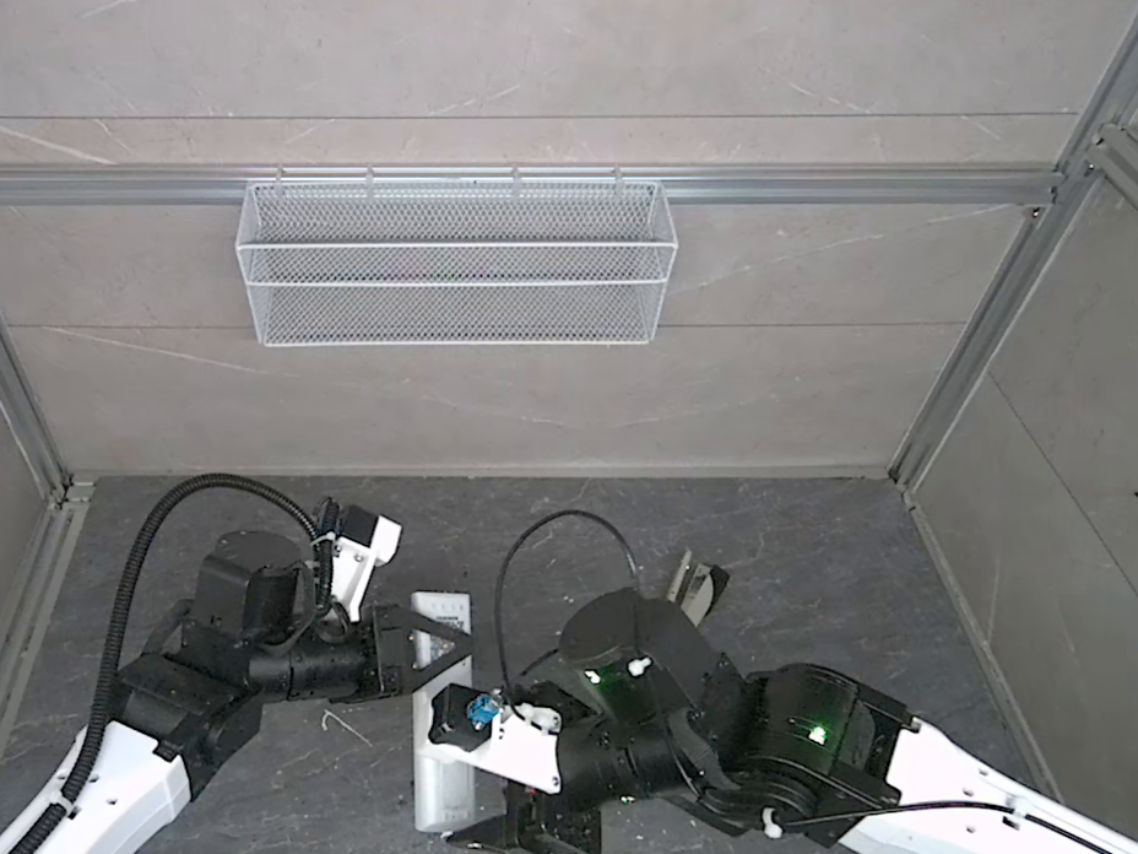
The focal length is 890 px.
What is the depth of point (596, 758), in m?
0.537
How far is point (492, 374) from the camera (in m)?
1.145
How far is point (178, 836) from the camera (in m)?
0.911
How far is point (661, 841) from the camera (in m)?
0.906
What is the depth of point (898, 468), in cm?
125.4
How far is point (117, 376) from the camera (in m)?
1.137
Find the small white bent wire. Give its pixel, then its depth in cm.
(326, 712), 99.9 cm
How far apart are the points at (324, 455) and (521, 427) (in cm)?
27.8
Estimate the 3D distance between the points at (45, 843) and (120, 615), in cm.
14.4
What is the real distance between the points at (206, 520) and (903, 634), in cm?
88.2
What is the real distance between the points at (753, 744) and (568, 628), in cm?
11.6
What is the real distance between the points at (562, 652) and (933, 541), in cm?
94.8
